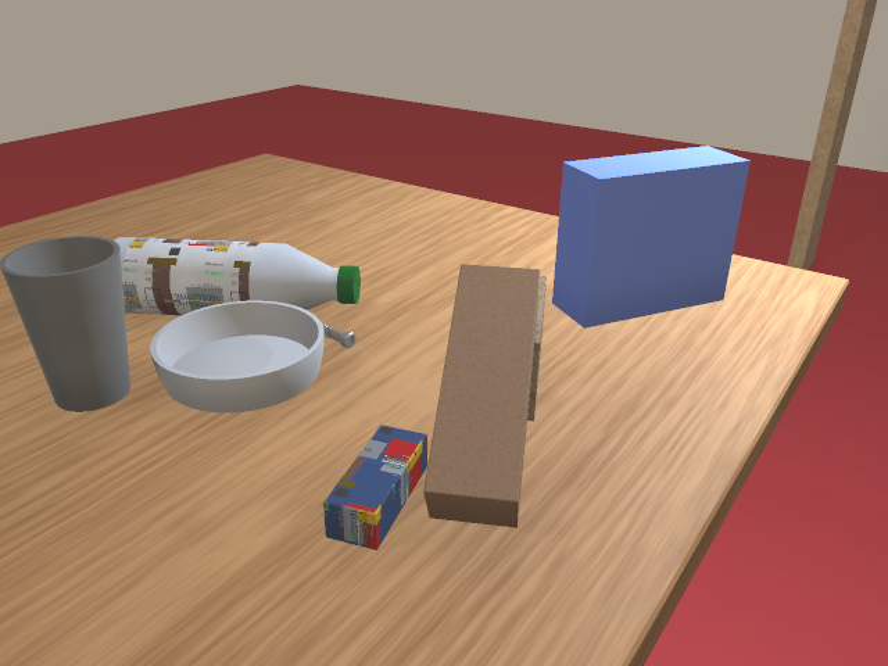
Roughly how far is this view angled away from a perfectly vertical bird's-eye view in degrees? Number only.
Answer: 63
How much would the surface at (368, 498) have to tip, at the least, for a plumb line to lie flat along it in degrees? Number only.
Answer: 90
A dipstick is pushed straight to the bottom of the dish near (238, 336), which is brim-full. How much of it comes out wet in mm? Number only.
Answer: 25
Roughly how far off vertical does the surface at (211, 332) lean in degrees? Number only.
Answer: 14
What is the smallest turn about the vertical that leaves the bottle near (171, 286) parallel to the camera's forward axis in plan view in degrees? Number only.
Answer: 85
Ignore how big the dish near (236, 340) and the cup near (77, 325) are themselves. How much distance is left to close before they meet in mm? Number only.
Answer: 14
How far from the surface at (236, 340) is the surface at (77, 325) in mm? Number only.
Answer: 134
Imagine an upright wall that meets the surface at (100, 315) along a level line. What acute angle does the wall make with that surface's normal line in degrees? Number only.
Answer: 84
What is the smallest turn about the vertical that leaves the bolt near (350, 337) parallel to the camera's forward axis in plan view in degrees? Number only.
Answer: 55
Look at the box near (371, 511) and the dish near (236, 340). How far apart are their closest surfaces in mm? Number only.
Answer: 87
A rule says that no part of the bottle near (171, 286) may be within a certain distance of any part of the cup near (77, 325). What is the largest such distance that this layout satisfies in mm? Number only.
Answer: 70
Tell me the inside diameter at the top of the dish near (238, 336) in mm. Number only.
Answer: 110
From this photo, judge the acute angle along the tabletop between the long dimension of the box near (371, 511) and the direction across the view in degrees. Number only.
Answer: 71
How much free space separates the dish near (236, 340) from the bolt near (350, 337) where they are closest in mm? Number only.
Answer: 13
